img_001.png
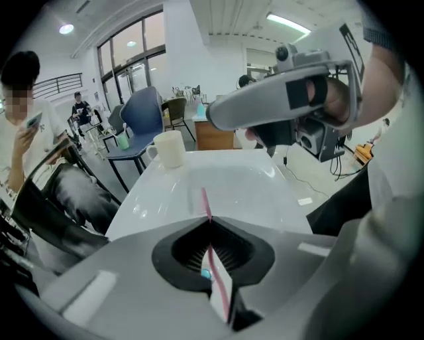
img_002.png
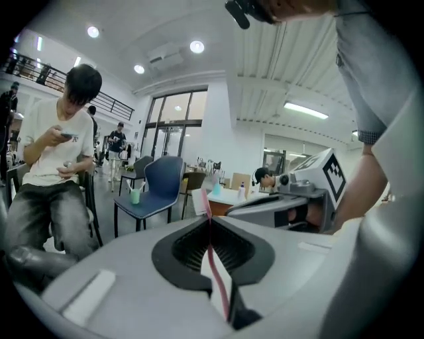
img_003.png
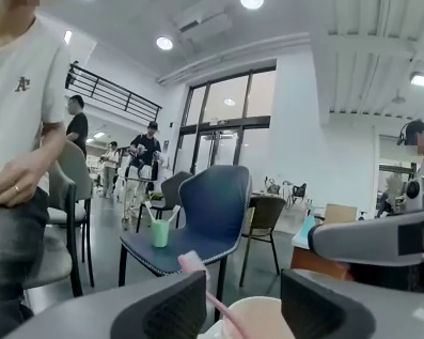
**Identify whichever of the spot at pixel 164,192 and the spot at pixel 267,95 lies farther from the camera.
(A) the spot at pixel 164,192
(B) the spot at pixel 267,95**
B

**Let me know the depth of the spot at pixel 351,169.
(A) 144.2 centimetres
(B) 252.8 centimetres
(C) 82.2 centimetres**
B

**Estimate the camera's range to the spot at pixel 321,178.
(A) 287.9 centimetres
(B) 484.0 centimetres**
A

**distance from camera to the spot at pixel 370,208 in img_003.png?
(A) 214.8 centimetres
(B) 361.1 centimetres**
A

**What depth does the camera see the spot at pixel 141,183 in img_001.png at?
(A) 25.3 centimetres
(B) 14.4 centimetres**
A

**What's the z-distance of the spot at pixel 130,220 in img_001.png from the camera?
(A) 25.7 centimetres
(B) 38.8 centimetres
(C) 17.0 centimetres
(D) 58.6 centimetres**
C

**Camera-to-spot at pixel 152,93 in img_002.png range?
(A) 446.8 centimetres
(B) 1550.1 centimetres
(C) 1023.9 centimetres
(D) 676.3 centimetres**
A

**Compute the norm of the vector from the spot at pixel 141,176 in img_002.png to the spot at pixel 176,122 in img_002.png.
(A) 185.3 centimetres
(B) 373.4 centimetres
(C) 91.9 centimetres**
B

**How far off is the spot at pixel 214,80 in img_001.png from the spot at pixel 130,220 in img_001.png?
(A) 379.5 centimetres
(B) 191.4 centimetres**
A

